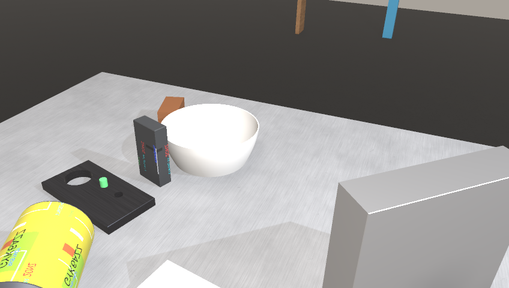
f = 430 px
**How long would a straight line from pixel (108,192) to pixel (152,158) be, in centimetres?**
About 7 centimeters

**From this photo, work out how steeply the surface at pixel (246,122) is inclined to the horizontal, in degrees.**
About 76°

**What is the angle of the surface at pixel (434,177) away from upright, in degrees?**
About 90°

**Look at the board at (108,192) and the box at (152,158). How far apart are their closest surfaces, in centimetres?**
About 3 centimeters

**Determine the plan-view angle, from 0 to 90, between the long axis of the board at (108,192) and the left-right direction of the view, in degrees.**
About 37°

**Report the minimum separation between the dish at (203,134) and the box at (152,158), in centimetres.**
About 1 centimeter

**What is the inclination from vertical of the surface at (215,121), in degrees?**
About 18°

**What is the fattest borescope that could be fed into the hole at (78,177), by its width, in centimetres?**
About 3 centimeters

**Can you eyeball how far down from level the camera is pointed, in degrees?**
About 30°

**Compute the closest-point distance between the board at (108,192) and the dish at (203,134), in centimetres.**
About 7 centimeters

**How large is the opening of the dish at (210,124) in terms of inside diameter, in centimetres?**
About 14 centimeters

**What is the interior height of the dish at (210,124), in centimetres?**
About 5 centimeters

